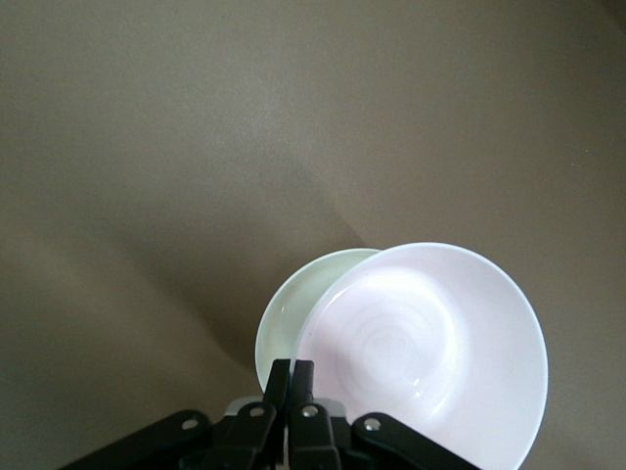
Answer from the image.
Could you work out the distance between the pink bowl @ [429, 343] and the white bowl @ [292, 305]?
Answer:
3.5 inches.
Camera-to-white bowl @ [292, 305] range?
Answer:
9.6 inches.
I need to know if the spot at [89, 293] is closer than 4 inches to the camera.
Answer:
Nope.
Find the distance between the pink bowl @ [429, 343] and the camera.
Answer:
7.9 inches.
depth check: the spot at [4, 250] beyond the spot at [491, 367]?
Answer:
Yep.
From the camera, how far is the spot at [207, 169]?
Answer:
9.2 inches.
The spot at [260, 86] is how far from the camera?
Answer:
9.1 inches.
